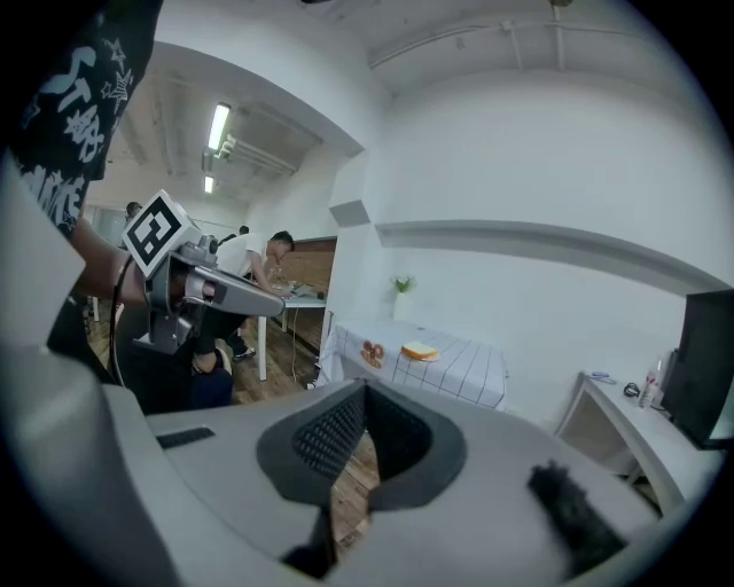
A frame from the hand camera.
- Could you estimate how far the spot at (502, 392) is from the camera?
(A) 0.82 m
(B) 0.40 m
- (B) 0.40 m
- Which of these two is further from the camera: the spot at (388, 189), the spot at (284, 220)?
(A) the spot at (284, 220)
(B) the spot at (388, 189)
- (A) the spot at (284, 220)
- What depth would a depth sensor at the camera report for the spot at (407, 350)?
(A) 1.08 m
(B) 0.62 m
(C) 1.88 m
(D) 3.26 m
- (B) 0.62 m
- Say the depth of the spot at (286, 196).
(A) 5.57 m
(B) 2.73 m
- (B) 2.73 m
